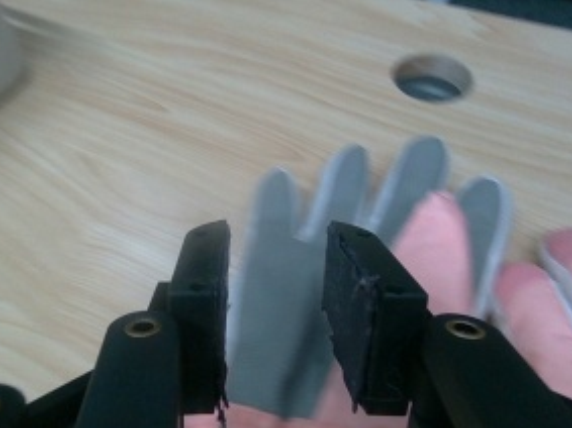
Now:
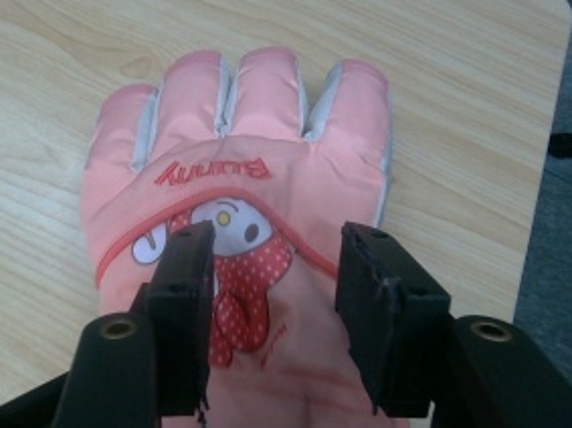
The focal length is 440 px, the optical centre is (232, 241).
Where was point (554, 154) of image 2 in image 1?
out of view
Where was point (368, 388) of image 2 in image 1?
on the gripper
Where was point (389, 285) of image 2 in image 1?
on the gripper
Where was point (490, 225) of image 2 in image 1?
out of view
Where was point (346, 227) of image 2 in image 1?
on the gripper
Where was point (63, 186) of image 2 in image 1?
hidden
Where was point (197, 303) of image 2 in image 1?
on the gripper
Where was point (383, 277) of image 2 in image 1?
on the gripper
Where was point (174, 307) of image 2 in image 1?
on the gripper
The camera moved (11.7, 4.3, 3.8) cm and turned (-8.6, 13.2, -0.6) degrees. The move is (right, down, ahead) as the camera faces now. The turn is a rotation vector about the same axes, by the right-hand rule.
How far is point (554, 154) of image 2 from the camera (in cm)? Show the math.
In image 1: out of view, so can't triangulate
Depth: about 100.4 cm
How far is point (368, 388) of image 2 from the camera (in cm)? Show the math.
In image 1: it moves with the camera, so can't triangulate
Depth: about 8.3 cm
